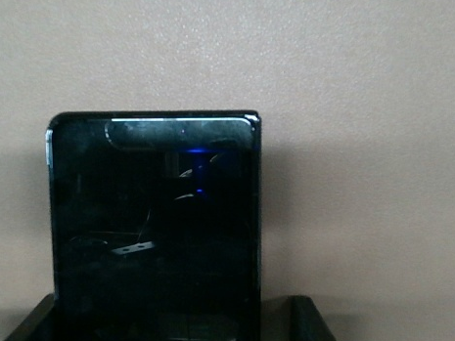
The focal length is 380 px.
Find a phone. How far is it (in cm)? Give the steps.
Position in the image: (155, 191)
Endpoints: (53, 251), (259, 251)
Span in the image = 259 − 53 = 206 px
Physical span ≈ 6.4 cm
Distance from the camera = focal length × physical span ÷ span in the image = 380 × 6.4 ÷ 206 = 11.8 cm
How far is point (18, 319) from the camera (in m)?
0.142
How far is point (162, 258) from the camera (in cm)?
11.7
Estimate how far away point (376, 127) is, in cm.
13.2
